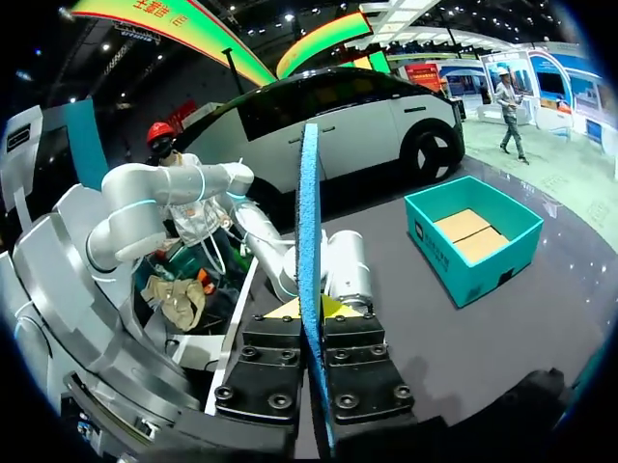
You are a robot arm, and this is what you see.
Measured from the camera, the closer of point (x=279, y=163) and point (x=261, y=333) is point (x=261, y=333).
From the lens, point (x=205, y=361) is about 69 cm away.
A string stretched from point (x=187, y=267) to point (x=312, y=50) would measure 608 cm.
The Euclidean distance from point (x=179, y=300) to point (x=261, y=333) measures 198 cm.
